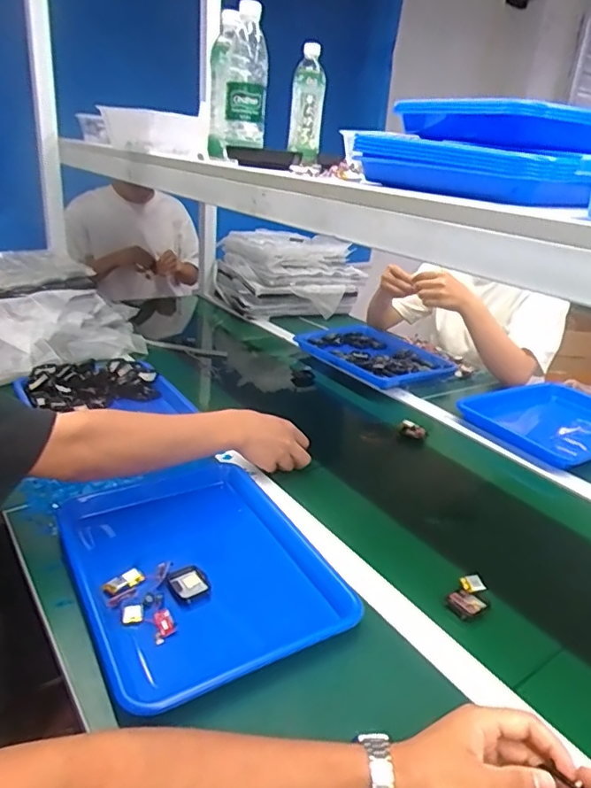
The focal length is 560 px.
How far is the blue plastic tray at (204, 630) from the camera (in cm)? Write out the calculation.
Edge pixels: (110, 693), (348, 585)
Real span ≈ 30.2 cm
Span in pixels = √((348 − 110)² + (693 − 585)²) = 261 px
Distance = focal length × real span / span in pixels = 560 × 30.2 / 261 = 64.8 cm
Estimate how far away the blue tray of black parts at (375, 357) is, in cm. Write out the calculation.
Edge pixels: (294, 337), (456, 371)
Real span ≈ 39.3 cm
Span in pixels = √((456 − 294)² + (371 − 337)²) = 166 px
Distance = focal length × real span / span in pixels = 560 × 39.3 / 166 = 132.6 cm
